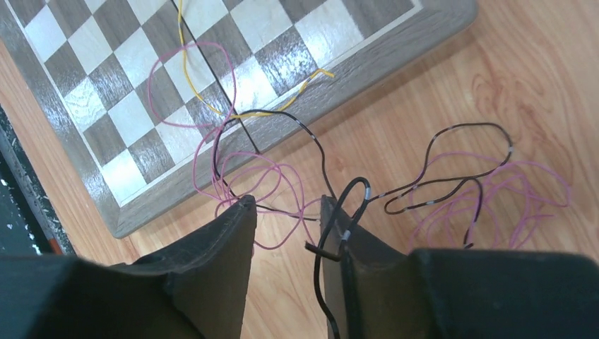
camera-to-surface at (101, 134) distance (centimetres) = 22
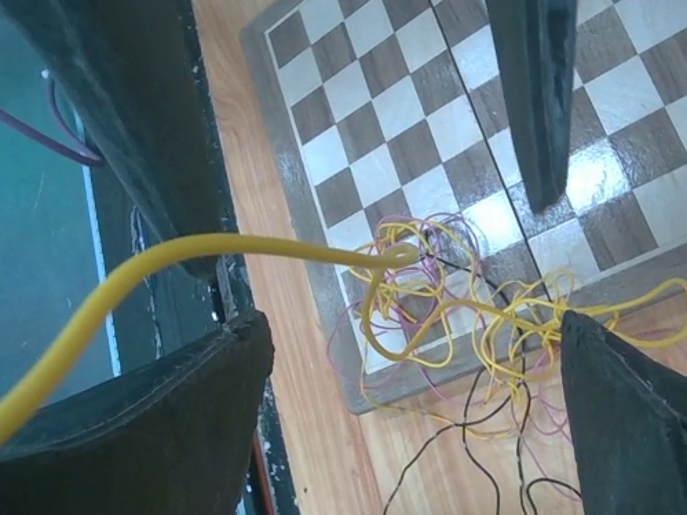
camera-to-surface at (69, 80) distance (centimetres) = 9
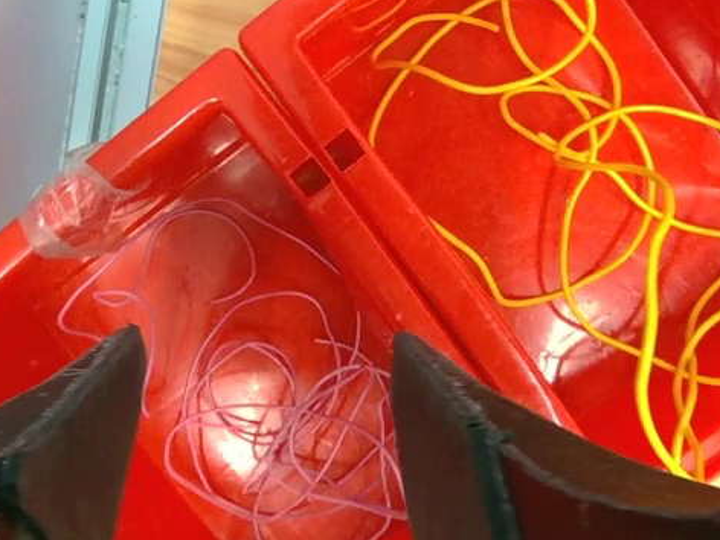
camera-to-surface at (316, 424) distance (centimetres) = 23
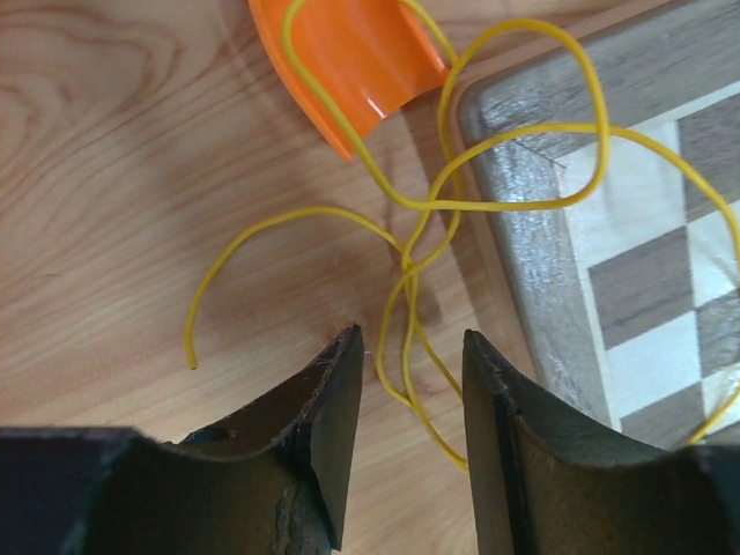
camera-to-surface at (620, 52) distance (centimetres) = 11
